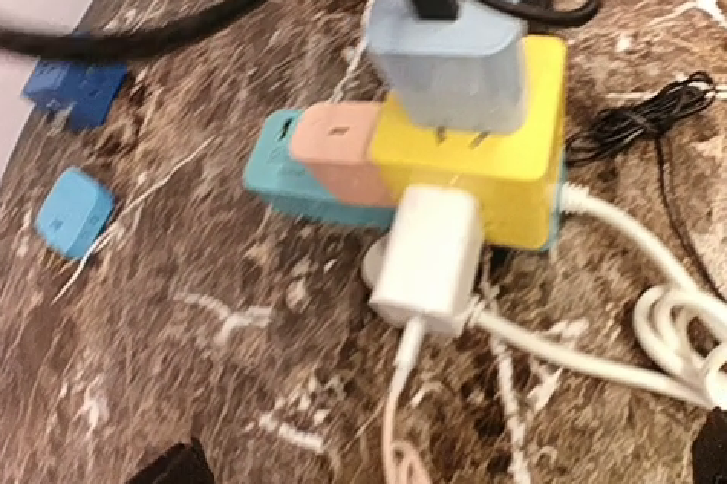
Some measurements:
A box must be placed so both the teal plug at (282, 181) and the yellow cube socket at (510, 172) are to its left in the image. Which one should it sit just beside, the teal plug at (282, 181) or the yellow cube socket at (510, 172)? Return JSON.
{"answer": "the yellow cube socket"}
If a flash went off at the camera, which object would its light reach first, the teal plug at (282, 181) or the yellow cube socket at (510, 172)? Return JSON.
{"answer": "the yellow cube socket"}
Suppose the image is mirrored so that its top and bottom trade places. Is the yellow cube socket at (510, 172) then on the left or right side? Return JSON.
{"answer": "right"}
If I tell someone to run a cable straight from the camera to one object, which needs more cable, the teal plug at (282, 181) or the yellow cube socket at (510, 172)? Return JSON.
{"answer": "the teal plug"}
